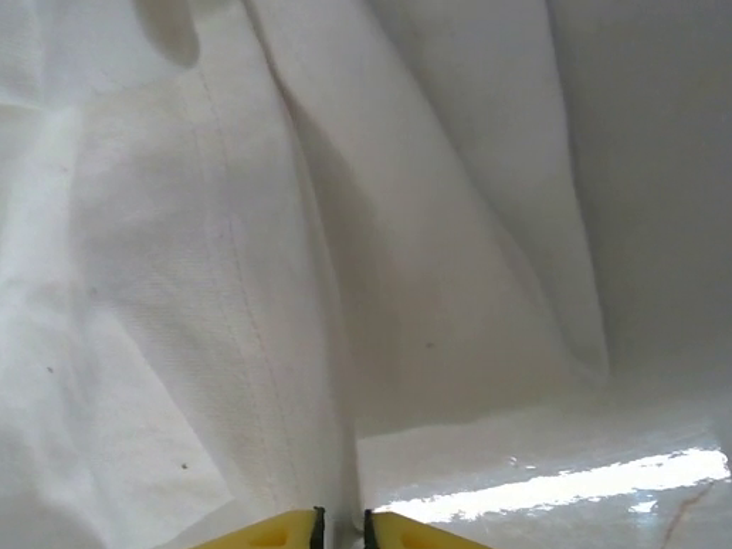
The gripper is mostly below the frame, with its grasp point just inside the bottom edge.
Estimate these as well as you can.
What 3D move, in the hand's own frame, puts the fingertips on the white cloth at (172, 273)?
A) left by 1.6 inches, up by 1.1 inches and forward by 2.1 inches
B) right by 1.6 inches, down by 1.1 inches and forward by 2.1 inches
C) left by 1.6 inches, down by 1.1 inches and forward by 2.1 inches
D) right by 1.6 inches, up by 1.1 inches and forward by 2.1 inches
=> A
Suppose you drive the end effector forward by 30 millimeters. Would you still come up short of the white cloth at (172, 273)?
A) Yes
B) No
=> A
